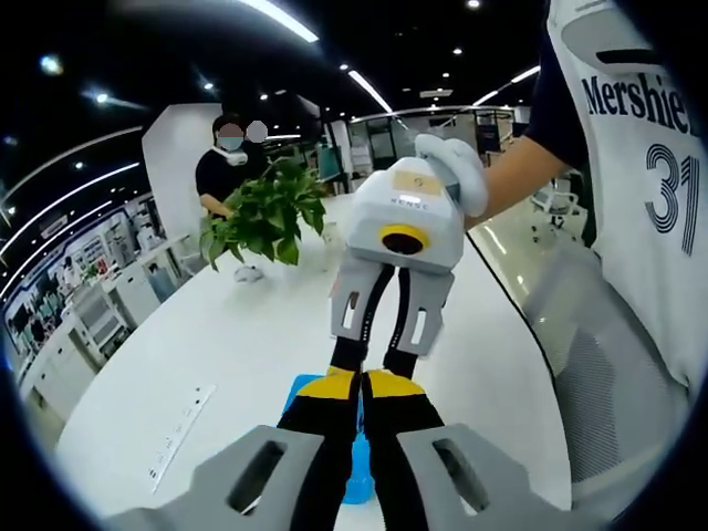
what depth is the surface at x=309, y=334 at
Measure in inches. 17.7
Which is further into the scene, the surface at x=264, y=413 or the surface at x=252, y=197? surface at x=252, y=197
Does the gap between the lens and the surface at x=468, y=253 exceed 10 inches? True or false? true
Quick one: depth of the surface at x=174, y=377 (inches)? 14.3
